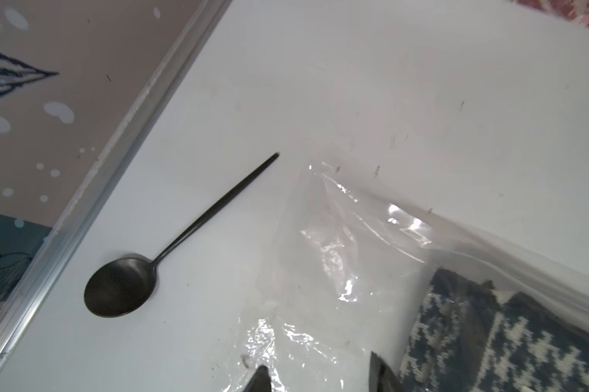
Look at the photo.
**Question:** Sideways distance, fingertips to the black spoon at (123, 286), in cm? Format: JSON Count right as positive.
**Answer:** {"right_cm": -17.7}

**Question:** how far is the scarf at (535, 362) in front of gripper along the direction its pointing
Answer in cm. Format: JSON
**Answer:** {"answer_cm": 6.2}

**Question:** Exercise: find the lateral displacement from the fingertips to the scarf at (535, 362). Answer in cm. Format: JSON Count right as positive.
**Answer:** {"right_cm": 15.2}

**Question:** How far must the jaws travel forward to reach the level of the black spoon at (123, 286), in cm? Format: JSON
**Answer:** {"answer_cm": 12.5}

